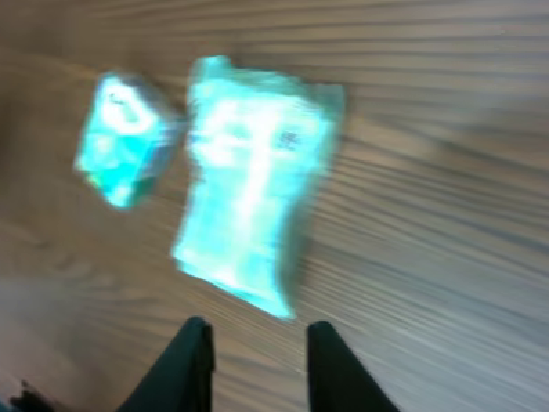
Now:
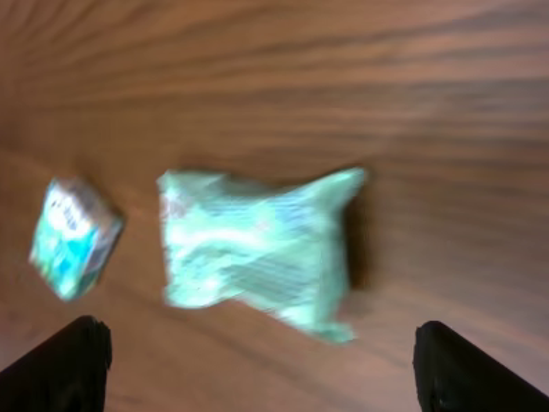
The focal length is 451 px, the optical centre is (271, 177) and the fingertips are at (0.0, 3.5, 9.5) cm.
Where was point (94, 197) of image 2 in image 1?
[155, 89]
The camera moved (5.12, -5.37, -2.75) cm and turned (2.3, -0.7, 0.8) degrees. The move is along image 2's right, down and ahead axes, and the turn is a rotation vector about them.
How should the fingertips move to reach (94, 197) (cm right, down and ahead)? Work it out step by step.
Match in image 1: (155, 89)
Lens distortion: small
With the camera's turn undone = (155, 89) rotated by (-2.3, 0.7, -0.8) degrees = (161, 109)
Shift in y = 109 - 197 = -88 px
Pixels from centre = 109 - 177 = -68 px
Depth = (focal length × move down - pixels from centre × move ahead) / shift = (451 × (-5.37) - (-68) × (-2.75)) / (-88) = (-2421.87 - 187) / (-88) = -2608.87 / (-88) = 29.6 cm
Right of the camera = (x - centre x) × depth / focal length = (94 - 271) × 29.6 / 451 = -11.6 cm
Down from the camera = (y - centre y) × depth / focal length = (197 - 177) × 29.6 / 451 = 1.3 cm
Offset = (right, down, depth) - fingertips = (-11.6, 1.3, 29.6) - (0.0, 3.5, 9.5) = (-11.6, -2.2, 20.1) cm
Is that point where the fingertips would close? no
